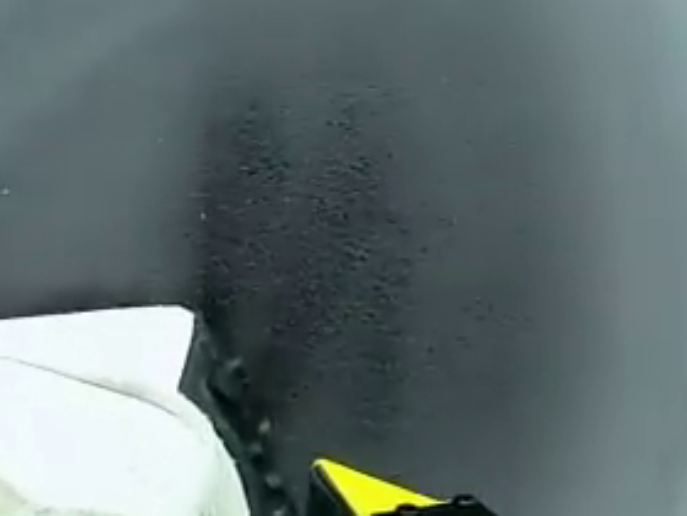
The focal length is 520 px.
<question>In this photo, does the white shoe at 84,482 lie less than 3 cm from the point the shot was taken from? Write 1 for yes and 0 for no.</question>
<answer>0</answer>
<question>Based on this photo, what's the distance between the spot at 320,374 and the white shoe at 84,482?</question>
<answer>9 cm</answer>
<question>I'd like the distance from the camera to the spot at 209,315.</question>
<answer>14 cm</answer>
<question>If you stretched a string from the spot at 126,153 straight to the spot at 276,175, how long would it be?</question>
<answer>4 cm</answer>
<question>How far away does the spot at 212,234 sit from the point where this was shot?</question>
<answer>14 cm</answer>
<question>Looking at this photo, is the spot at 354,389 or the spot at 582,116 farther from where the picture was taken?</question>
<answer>the spot at 582,116</answer>
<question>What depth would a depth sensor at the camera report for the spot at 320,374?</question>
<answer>15 cm</answer>
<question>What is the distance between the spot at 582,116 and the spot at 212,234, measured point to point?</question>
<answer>14 cm</answer>
